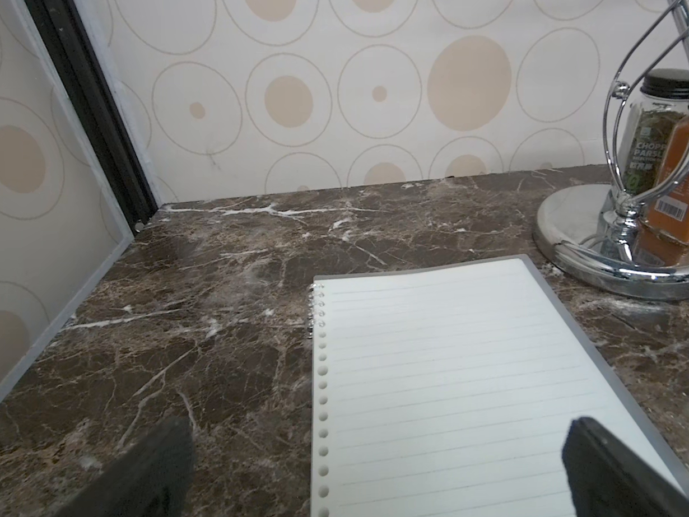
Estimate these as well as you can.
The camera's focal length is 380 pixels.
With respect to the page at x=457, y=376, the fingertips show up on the left side of the frame.
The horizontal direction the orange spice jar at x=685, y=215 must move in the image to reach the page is left.
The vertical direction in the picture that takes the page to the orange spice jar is up.
